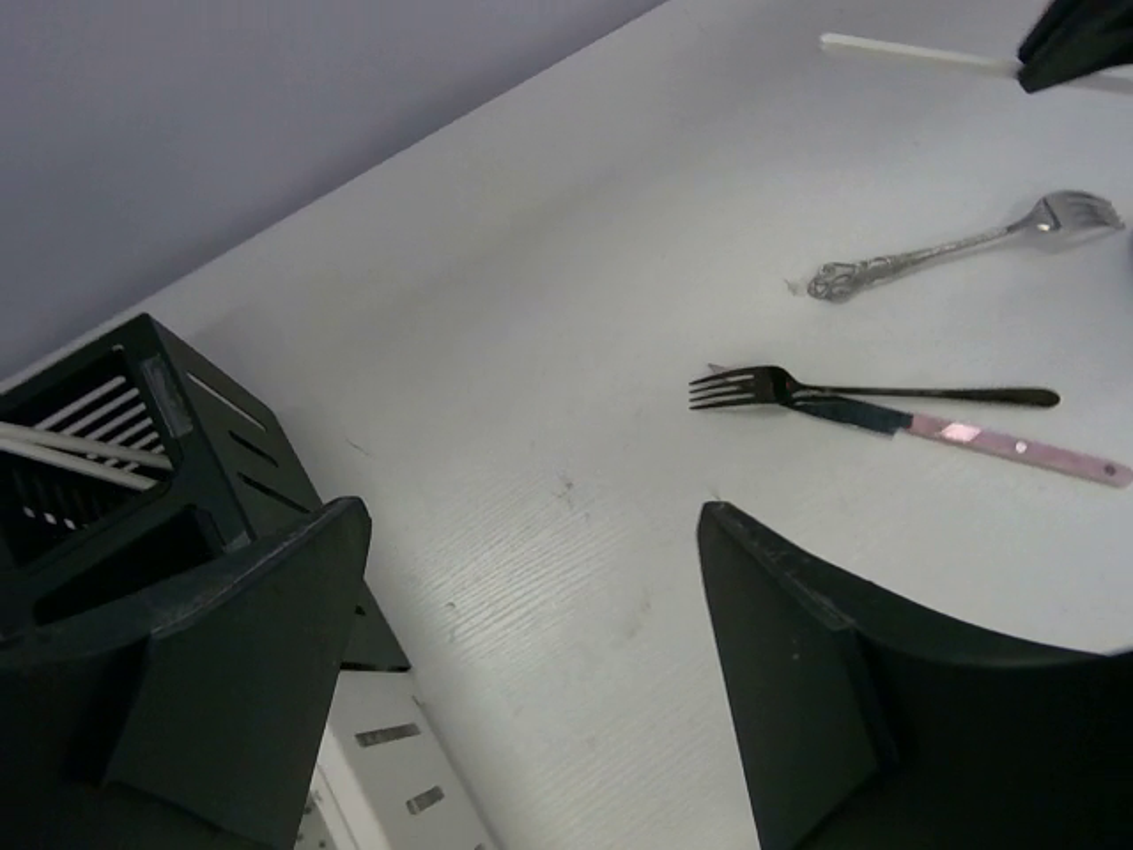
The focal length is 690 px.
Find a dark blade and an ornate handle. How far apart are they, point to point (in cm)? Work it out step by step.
Dark blade: pixel (832, 408), depth ≈ 40.3 cm
Ornate handle: pixel (840, 282), depth ≈ 43.4 cm
Difference across the image ≈ 8.2 cm
Depth difference = 43.4 - 40.3 = 3.1 cm
Distance = sqrt(difference across the image^2 + depth difference^2) = sqrt(8.2^2 + 3.1^2) = 8.8 cm
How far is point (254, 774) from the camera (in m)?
0.096
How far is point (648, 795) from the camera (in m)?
0.350
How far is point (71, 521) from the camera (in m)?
0.328
